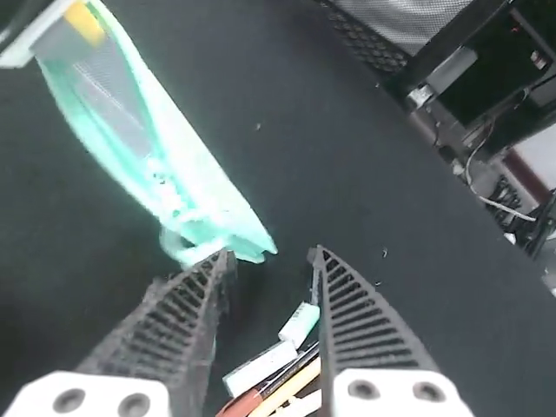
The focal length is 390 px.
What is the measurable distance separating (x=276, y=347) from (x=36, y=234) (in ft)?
0.685

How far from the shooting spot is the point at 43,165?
32.4 centimetres

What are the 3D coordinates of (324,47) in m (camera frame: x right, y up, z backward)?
(0.064, 0.193, -0.488)

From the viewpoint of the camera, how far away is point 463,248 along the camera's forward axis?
43.8 centimetres

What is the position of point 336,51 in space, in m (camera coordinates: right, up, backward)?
(0.080, 0.189, -0.493)

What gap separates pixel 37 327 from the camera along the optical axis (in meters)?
0.281

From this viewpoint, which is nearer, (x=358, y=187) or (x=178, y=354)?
(x=178, y=354)

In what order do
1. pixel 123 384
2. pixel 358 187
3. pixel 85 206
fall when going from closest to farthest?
pixel 123 384 → pixel 85 206 → pixel 358 187

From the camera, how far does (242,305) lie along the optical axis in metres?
0.335

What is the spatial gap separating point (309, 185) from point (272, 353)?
0.166m

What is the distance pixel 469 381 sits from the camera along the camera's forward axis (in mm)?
378

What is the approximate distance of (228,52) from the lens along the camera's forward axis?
17.11 inches

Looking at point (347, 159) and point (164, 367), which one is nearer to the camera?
point (164, 367)

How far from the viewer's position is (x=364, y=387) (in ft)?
0.259

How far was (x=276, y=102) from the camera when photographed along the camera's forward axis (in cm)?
43.0

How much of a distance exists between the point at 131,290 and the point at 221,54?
0.266 metres

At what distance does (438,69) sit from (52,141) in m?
0.543

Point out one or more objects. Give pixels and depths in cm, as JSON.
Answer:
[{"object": "white bar", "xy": [259, 366], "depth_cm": 31.7}, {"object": "glue stick", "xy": [300, 323], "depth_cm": 34.4}]
